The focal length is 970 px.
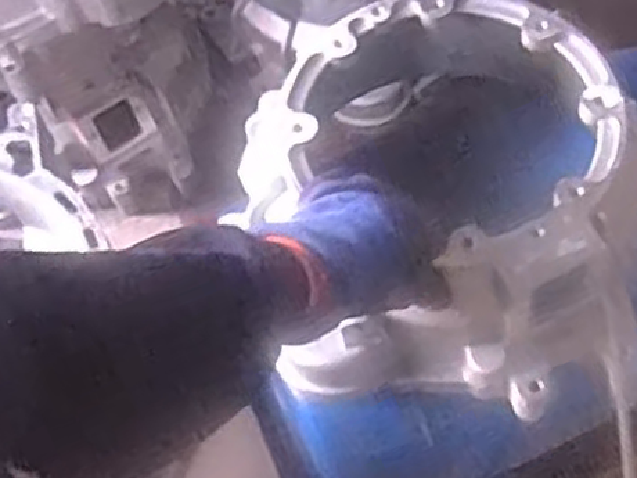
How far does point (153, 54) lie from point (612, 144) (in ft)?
1.778

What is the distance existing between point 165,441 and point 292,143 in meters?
0.289

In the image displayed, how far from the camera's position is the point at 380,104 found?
1.071m

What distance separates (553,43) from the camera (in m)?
0.711

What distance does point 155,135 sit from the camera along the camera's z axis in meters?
1.075

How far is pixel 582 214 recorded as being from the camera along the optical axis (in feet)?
2.054

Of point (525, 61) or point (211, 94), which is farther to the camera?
point (211, 94)

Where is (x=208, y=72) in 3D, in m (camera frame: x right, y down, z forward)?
(-0.121, -0.186, 1.102)

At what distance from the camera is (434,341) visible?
0.664m

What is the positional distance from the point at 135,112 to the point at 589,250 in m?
0.583

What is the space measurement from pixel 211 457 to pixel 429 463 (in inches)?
10.04

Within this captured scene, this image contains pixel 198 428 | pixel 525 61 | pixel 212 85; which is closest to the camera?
pixel 198 428

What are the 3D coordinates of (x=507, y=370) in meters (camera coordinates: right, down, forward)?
(0.131, 0.091, 0.660)

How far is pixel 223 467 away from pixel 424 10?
460 millimetres

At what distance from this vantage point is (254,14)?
1.071m

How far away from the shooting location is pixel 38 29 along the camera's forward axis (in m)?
0.879

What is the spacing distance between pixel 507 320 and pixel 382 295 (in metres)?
0.115

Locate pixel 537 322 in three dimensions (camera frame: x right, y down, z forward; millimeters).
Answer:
(149, 57, 647)

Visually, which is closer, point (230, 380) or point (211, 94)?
point (230, 380)

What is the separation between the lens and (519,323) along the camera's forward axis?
643mm

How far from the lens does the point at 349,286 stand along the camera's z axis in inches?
21.33

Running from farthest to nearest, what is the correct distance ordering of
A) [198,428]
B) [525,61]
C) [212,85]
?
[212,85], [525,61], [198,428]
